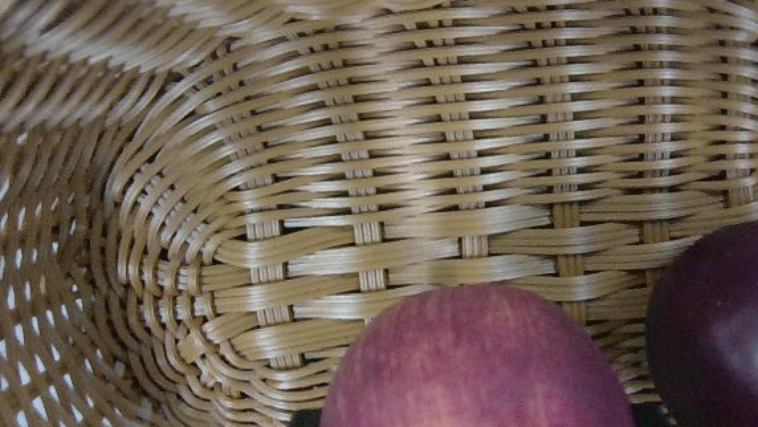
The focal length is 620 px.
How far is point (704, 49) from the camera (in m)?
0.196
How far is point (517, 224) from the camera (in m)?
0.202
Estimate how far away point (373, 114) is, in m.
0.193
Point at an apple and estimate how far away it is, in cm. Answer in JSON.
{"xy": [479, 410], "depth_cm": 12.4}
